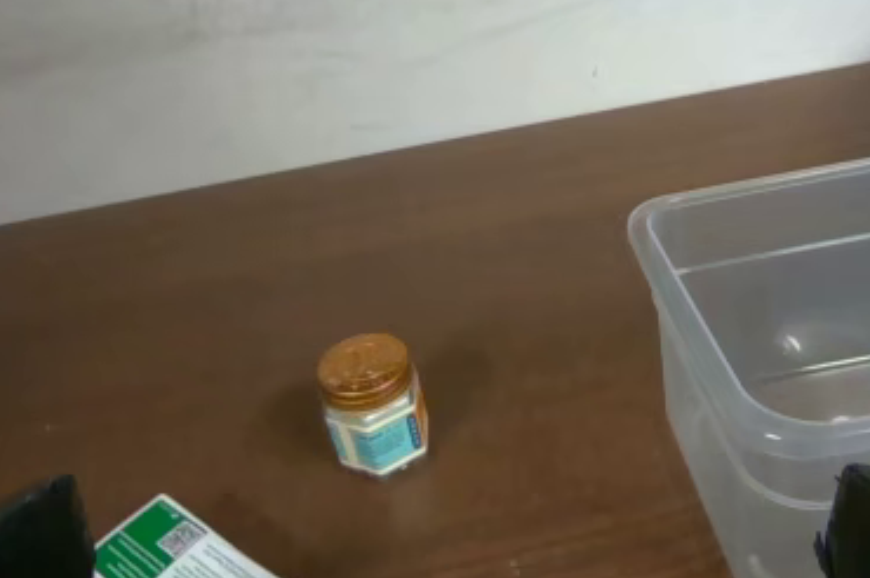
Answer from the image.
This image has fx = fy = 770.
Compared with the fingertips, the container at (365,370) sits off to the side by 4.2 centimetres to the left.
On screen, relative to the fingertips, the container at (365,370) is higher.
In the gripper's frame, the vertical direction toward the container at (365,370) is down.
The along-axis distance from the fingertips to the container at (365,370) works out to 18.9 centimetres.
